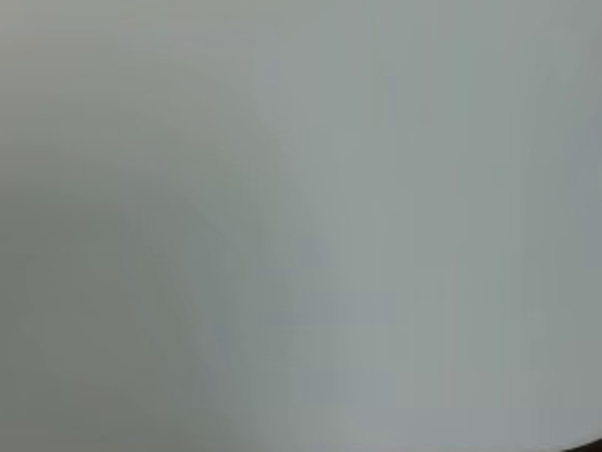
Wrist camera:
(1) Would you say the spot at column 280, row 313 lies more than 0.2 m from where the camera is? Answer yes or no.
Solution: yes
(2) need distance the spot at column 245, row 278 to the spot at column 330, row 112
Solution: ~0.040 m
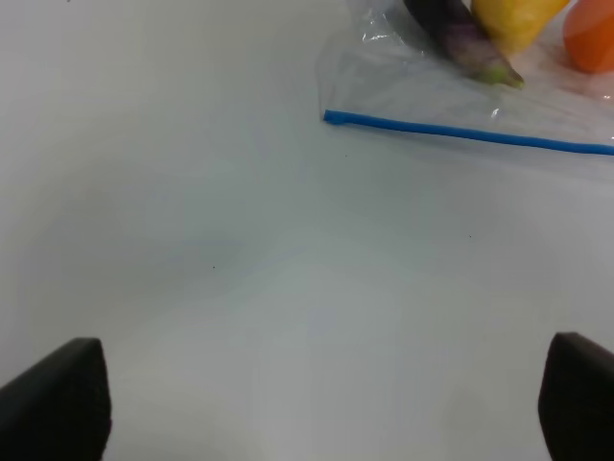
(3) Would you say the spot at column 440, row 354 lies more than 0.2 m from where the camera is? Answer yes or no.
Solution: yes
(4) need distance the spot at column 417, row 435 to the spot at column 565, row 272
Solution: ~0.144 m
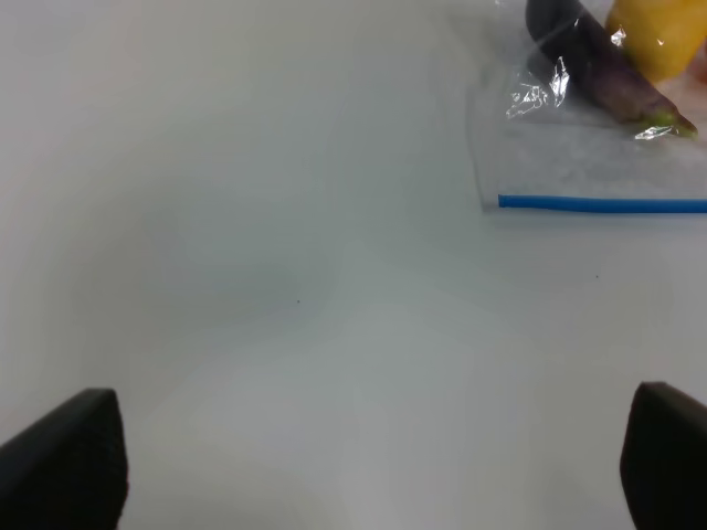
(5) Would you say the spot at column 609, row 421 lies more than 0.6 m from where the camera is? Answer yes or no.
Solution: no
(6) need distance the spot at column 414, row 331 to the spot at column 610, row 410
Solution: ~0.114 m
